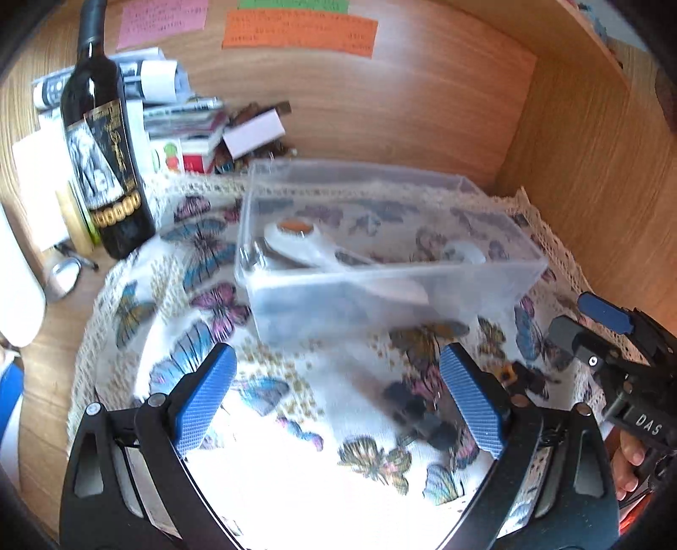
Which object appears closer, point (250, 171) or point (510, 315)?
point (250, 171)

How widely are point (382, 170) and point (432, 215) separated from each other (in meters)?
0.118

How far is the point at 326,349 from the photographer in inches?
7.03

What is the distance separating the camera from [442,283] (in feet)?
0.537

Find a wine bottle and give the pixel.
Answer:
[106, 169]

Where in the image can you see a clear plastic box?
(381, 271)

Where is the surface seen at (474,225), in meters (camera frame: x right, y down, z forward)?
(0.203, -0.072, 0.347)

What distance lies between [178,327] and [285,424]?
0.348 feet

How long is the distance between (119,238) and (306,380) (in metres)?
0.232

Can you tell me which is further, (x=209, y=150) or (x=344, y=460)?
(x=209, y=150)

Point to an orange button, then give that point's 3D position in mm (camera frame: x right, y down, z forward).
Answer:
[295, 226], at (-37, -40, 216)

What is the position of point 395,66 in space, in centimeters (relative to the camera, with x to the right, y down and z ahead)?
(8.3, -30.1, 28.2)

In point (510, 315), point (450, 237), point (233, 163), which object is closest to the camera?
point (510, 315)

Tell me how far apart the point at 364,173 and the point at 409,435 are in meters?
0.262

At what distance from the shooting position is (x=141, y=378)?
0.129 m

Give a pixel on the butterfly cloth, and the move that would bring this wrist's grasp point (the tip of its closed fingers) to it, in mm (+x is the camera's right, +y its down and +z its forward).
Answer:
(262,423), offset (-46, 57, 4)

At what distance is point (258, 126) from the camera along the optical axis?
0.260 m

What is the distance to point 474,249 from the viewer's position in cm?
23.7

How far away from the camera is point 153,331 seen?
0.520 feet

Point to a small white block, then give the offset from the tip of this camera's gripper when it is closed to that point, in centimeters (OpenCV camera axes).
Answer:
(466, 253), offset (12.4, -5.4, 10.1)

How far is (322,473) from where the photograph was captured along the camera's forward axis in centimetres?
11.8

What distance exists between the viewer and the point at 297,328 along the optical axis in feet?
0.549
